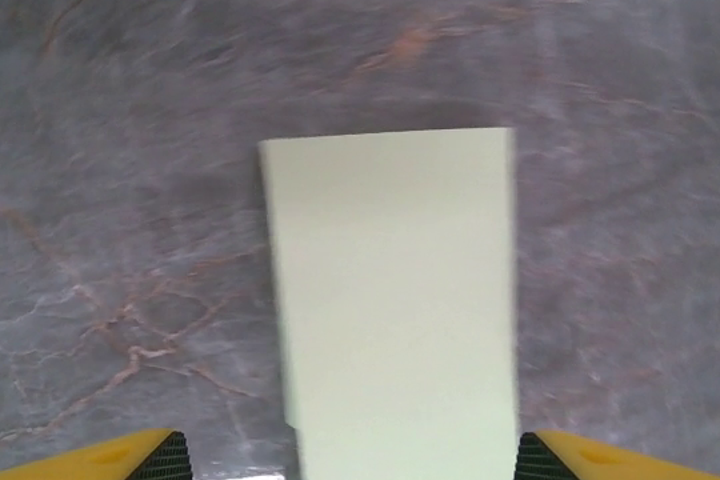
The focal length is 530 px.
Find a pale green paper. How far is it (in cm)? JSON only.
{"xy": [392, 223], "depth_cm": 19.3}
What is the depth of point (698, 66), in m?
0.240
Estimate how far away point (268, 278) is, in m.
0.193
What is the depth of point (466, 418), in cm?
20.9
